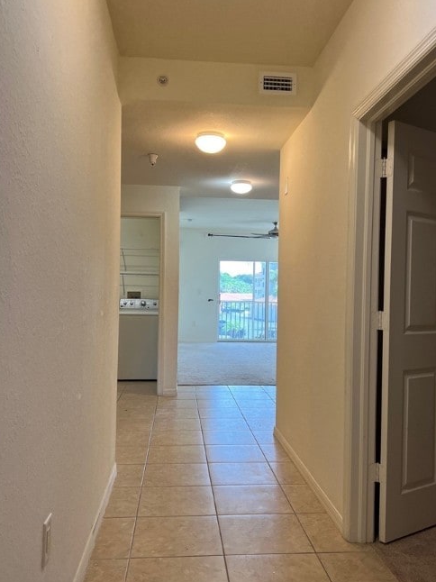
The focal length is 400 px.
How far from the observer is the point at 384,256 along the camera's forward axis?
1.89m

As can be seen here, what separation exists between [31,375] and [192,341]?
27.3ft

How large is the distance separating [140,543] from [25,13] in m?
2.00

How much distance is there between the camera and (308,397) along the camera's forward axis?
2501 millimetres

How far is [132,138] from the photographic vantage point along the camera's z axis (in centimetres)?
305

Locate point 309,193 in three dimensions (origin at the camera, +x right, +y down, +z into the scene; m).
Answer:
(0.58, -0.61, 2.55)

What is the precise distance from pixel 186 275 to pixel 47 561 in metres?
8.22

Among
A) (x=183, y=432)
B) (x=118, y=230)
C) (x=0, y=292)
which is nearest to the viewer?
(x=0, y=292)

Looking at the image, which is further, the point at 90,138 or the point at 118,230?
the point at 118,230

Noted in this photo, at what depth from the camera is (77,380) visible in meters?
1.49

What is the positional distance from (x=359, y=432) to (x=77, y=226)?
1.52 meters

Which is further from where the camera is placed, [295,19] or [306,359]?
[306,359]

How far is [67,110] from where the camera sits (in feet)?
4.30

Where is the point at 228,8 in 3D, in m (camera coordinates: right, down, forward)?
(0.05, -1.36, 1.98)

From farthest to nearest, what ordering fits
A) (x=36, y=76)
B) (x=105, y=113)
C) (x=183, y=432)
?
(x=183, y=432) → (x=105, y=113) → (x=36, y=76)

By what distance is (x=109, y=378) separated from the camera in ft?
7.34

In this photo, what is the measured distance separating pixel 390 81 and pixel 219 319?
8114mm

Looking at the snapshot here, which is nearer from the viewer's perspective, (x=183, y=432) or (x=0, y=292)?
(x=0, y=292)

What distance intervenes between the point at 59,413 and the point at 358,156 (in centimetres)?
164

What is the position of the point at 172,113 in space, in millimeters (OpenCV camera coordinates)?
(-289, -1128, 2588)

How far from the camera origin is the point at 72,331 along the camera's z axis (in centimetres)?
141

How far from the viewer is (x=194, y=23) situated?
82.6 inches

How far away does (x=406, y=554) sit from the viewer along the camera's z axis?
178cm
